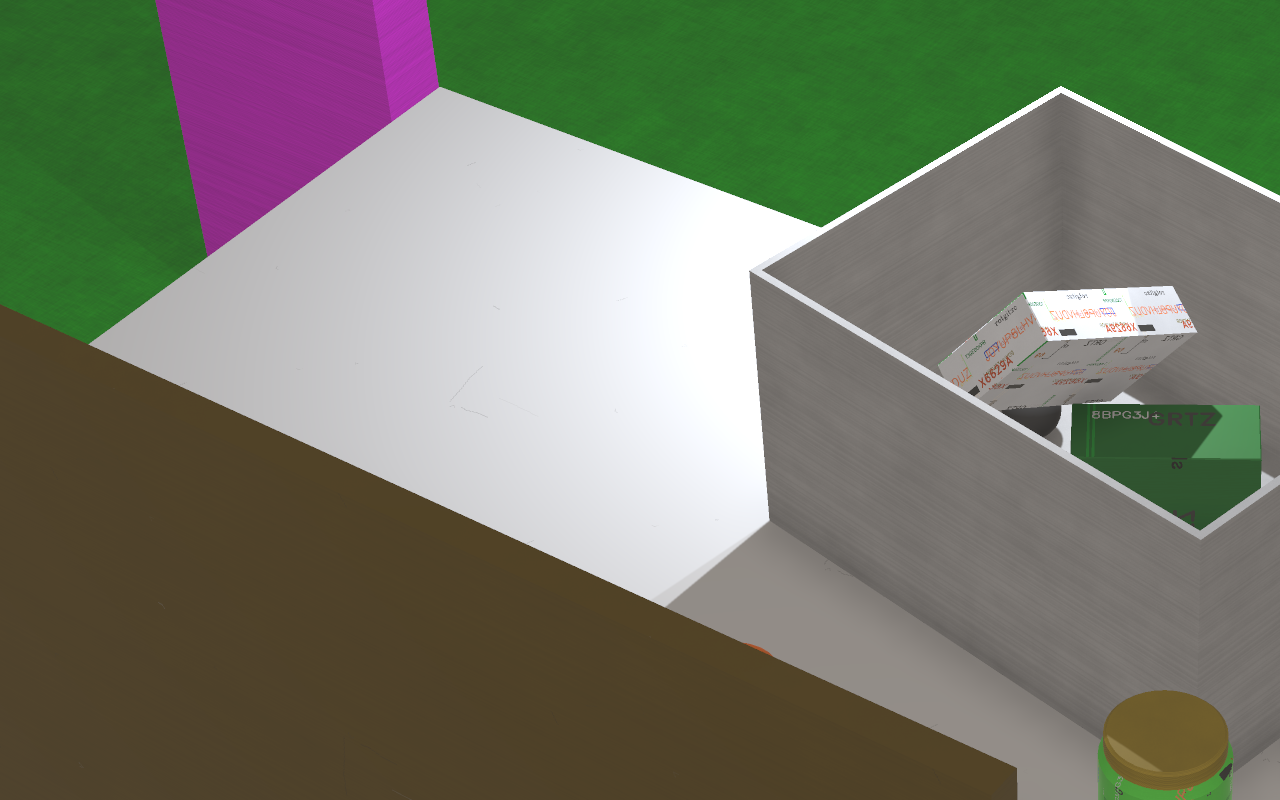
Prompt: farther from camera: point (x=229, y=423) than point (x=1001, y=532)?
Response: Nope.

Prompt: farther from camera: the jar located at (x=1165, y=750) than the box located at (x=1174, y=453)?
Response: Nope.

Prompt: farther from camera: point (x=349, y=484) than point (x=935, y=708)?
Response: Nope.

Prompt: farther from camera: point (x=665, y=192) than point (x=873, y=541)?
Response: Yep.

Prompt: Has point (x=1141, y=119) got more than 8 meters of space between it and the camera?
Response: Nope.

